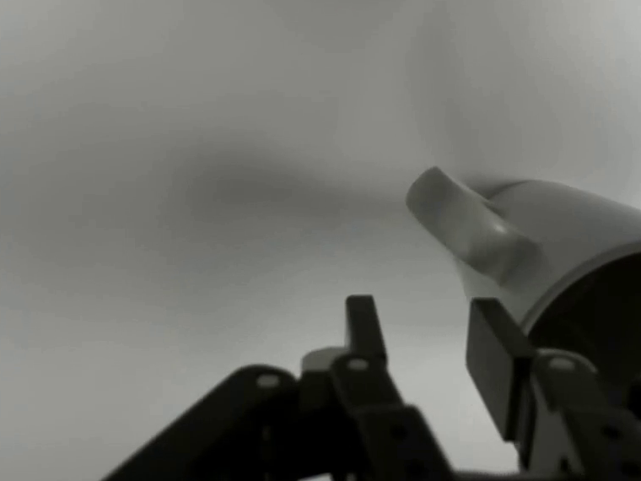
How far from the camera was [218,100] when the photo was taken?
28.0 cm

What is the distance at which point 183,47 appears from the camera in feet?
0.900

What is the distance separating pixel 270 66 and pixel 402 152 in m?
0.070

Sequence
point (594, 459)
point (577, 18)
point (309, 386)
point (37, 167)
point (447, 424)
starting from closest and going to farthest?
point (594, 459) → point (309, 386) → point (577, 18) → point (37, 167) → point (447, 424)

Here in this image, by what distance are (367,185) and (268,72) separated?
67 millimetres

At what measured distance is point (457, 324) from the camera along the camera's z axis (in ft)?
1.003

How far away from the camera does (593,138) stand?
0.909 ft

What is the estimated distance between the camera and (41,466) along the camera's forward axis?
13.50 inches

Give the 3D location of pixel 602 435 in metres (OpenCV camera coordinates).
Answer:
(0.044, 0.031, 0.096)

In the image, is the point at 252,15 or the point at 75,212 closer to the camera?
the point at 252,15

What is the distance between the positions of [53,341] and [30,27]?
0.153 metres

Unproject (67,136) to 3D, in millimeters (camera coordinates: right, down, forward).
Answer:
(-117, -48, 288)

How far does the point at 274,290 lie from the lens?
305mm

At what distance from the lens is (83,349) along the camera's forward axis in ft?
1.051

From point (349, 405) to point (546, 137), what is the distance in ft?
0.678

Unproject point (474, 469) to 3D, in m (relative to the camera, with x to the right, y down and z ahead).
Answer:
(0.083, 0.124, 0.330)

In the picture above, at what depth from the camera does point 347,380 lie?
12.1 cm

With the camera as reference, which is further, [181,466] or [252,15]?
[252,15]

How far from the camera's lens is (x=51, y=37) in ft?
0.905

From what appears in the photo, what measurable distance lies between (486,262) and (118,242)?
19.0 centimetres

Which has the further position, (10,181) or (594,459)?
(10,181)

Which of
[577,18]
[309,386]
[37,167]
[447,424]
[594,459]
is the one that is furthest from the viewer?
[447,424]

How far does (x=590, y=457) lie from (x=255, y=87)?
0.731 feet
